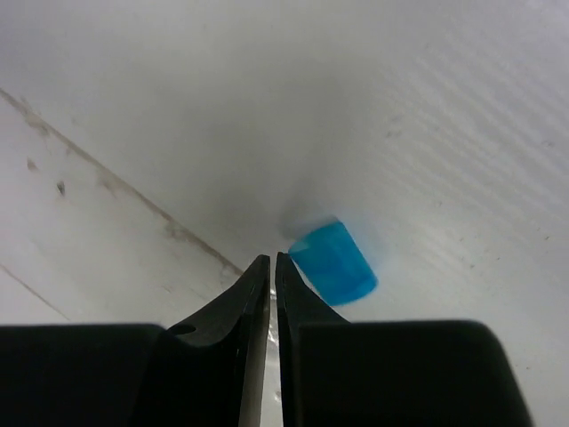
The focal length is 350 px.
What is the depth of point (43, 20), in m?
0.15
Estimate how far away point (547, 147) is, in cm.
11.0
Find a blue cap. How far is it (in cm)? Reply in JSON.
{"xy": [326, 253], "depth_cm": 14.1}
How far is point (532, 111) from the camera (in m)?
0.11
